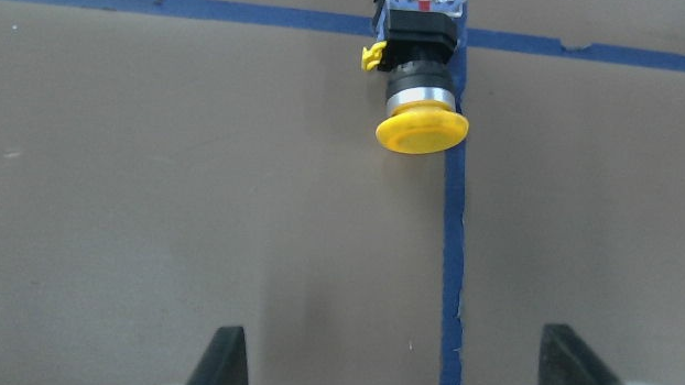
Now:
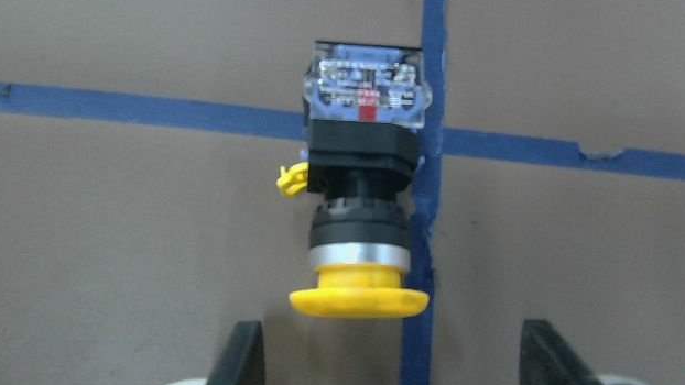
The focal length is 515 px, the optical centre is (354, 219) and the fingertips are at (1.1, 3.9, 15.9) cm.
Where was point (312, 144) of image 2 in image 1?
[390, 26]
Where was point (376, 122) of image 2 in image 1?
[430, 12]
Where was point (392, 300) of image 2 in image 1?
[449, 119]
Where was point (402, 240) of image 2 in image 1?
[450, 89]
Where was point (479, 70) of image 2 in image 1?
out of view
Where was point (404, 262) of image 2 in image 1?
[452, 104]
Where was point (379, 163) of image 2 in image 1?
[434, 38]
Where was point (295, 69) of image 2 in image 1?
out of view
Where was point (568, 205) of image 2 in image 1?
[554, 81]
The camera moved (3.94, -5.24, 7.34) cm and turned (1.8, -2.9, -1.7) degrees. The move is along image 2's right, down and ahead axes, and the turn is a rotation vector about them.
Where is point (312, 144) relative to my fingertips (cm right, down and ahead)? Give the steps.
Same point in image 1: (390, 26)
Lens distortion: small
Without the rotation = (390, 26) rotated by (-1.8, 2.9, 1.7) degrees = (421, 45)
Disparity in x = 421 - 312 = 109 px
Pixels from centre = 421 - 354 = 67 px
Depth = (focal length * move right - pixels from centre * move ahead) / disparity = (515 * 3.94 - 67 * 7.34) / 109 = (2029.1 - 491.78) / 109 = 1537.32 / 109 = 14.1 cm
Right of the camera = (x - centre x) * depth / focal length = (312 - 354) * 14.1 / 515 = -1.1 cm
Down from the camera = (y - centre y) * depth / focal length = (144 - 219) * 14.1 / 515 = -2.1 cm
Offset = (right, down, depth) - fingertips = (-1.1, -2.1, 14.1) - (1.1, 3.9, 15.9) = (-2.2, -6.0, -1.8) cm
Between the fingers? no
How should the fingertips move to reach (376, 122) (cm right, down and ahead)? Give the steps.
Same point in image 1: (430, 12)
Lens distortion: small
Without the rotation = (430, 12) rotated by (-1.8, 2.9, 1.7) degrees = (462, 32)
Disparity in y = 32 - 122 = -90 px
Pixels from centre = 32 - 219 = -187 px
Depth = (focal length * move down - pixels from centre * move ahead) / disparity = (515 * (-5.24) - (-187) * 7.34) / (-90) = (-2698.6 - (-1372.58)) / (-90) = -1326.02 / (-90) = 14.7 cm
Right of the camera = (x - centre x) * depth / focal length = (376 - 354) * 14.7 / 515 = 0.6 cm
Down from the camera = (y - centre y) * depth / focal length = (122 - 219) * 14.7 / 515 = -2.8 cm
Offset = (right, down, depth) - fingertips = (0.6, -2.8, 14.7) - (1.1, 3.9, 15.9) = (-0.5, -6.7, -1.2) cm
Between the fingers? no
